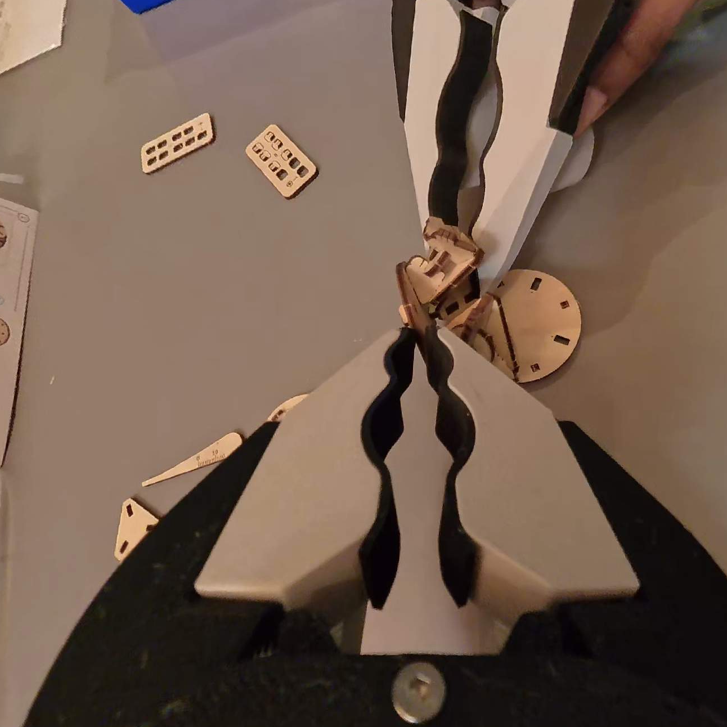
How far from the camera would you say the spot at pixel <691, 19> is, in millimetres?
That's 210 mm.

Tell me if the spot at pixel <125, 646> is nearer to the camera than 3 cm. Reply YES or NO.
NO

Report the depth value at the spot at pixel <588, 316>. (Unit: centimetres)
Around 18.6 cm.

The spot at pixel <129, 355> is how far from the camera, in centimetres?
28.5 cm.

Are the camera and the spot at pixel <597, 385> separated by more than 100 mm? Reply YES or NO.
YES

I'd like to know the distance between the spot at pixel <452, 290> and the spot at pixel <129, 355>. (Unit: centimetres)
roughly 20.5 cm

